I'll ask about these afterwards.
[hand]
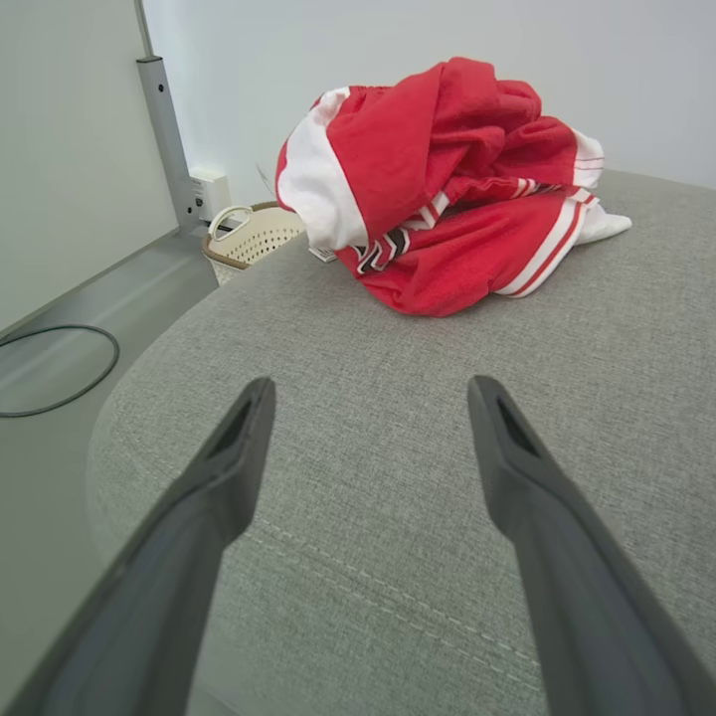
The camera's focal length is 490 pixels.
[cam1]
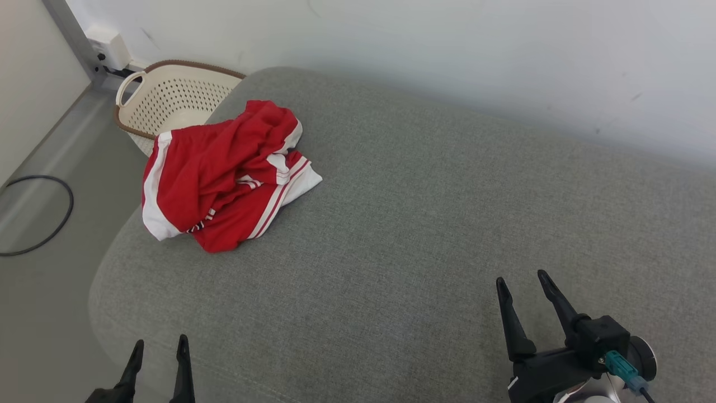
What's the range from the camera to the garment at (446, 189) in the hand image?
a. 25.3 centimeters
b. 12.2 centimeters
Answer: a
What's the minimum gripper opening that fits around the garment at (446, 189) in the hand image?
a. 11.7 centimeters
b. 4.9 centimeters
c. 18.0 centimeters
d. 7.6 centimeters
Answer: a
